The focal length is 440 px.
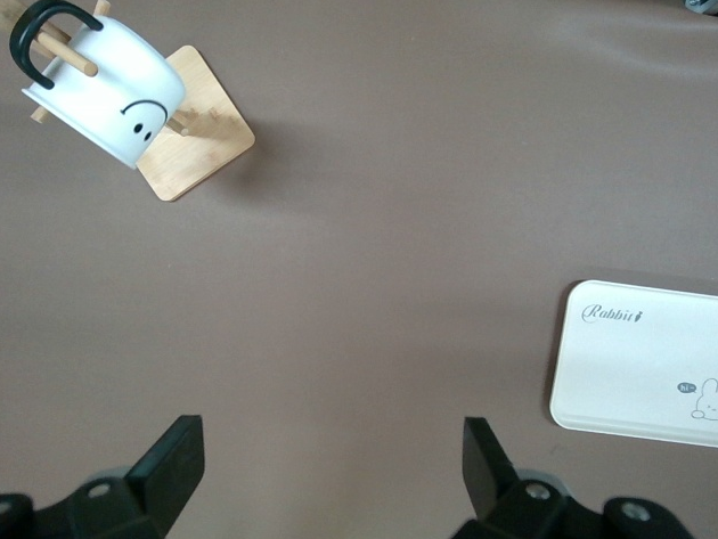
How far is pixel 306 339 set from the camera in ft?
2.113

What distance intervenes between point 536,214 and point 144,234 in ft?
1.850

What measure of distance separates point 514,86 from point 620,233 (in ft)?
0.852

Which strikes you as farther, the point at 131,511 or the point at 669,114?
the point at 669,114

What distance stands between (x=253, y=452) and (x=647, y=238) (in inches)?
25.90

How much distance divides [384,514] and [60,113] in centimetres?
64.5

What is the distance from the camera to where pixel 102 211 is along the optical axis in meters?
0.634

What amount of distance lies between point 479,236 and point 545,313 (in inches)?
5.90

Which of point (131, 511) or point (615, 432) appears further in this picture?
point (615, 432)

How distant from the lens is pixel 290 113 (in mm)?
623

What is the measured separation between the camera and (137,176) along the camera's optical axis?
24.81 inches

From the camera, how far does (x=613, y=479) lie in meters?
0.655

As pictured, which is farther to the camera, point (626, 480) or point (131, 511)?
point (626, 480)

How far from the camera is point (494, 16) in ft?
2.012

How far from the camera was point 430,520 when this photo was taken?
2.168 feet

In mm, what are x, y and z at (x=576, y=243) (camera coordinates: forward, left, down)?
(632, -313, -38)

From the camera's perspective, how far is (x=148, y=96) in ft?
1.146

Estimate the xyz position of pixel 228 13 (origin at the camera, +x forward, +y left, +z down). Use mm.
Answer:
(615, 182, -357)

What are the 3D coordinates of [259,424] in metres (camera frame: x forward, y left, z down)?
(0.653, 0.148, 0.230)

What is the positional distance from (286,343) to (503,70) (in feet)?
1.628

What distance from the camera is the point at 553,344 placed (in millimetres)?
642
